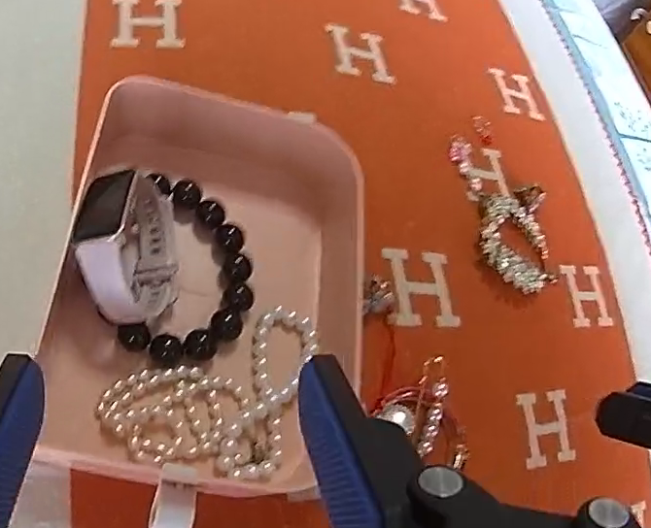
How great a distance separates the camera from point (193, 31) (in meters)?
0.344

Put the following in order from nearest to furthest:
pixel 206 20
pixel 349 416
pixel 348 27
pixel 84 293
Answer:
pixel 349 416 < pixel 84 293 < pixel 206 20 < pixel 348 27

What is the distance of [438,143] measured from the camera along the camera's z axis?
39.0 centimetres

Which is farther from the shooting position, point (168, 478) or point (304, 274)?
point (304, 274)

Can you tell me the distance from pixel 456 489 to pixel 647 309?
0.417 meters

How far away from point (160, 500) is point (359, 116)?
0.840 ft

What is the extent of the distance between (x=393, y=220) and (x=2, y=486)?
28.1 centimetres

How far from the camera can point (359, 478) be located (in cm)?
8.7

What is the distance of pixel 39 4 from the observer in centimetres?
30.5

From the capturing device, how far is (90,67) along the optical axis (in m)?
0.302

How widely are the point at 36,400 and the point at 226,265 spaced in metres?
0.178

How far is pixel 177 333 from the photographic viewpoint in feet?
0.847

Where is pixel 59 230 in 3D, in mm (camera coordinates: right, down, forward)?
(-122, -15, 258)

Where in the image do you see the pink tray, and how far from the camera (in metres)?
(343, 215), 0.301 metres

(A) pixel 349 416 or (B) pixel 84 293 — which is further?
(B) pixel 84 293

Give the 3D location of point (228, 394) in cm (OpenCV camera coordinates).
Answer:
(-4.0, 5.7, 25.4)

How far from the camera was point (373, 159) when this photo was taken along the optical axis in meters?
0.357

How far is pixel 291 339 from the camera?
0.280m
